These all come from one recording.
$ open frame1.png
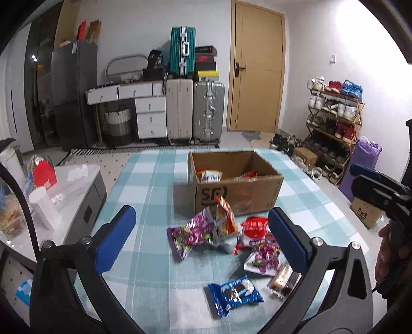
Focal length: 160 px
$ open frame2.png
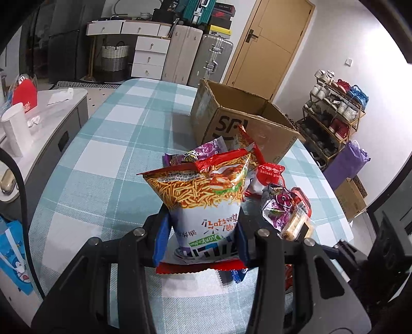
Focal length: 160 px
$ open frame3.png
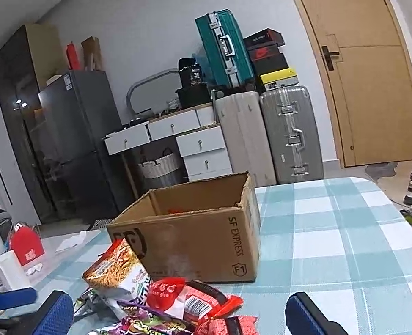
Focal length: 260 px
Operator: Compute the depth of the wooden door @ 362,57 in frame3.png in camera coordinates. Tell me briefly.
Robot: 216 cm, roughly.
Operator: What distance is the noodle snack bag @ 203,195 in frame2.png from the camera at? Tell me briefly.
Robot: Depth: 9 cm.
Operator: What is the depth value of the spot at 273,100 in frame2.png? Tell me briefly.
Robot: 295 cm or so.
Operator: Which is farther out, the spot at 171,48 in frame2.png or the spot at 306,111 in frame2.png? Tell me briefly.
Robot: the spot at 306,111 in frame2.png
